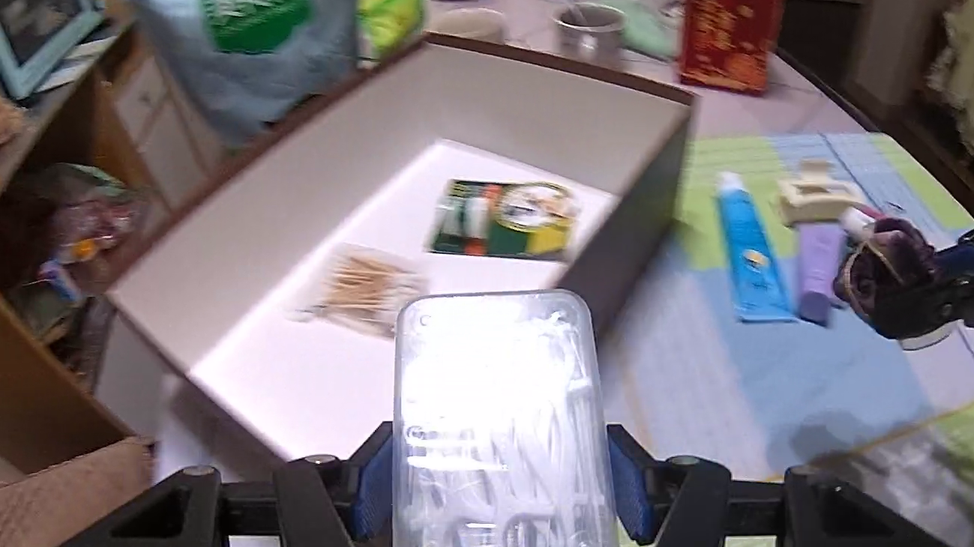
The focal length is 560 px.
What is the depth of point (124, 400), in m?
0.83
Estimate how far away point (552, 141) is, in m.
0.47
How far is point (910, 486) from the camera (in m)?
0.28
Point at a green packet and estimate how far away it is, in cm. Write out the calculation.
Position in the image: (483, 219)
Edge pixels: (439, 215), (574, 222)
Size in pixels = sqrt((574 - 439)^2 + (222 - 215)^2) = 135 px
Physical size ≈ 10.7 cm
Depth = focal length * physical size / size in pixels = 560 * 10.7 / 135 = 44.4 cm
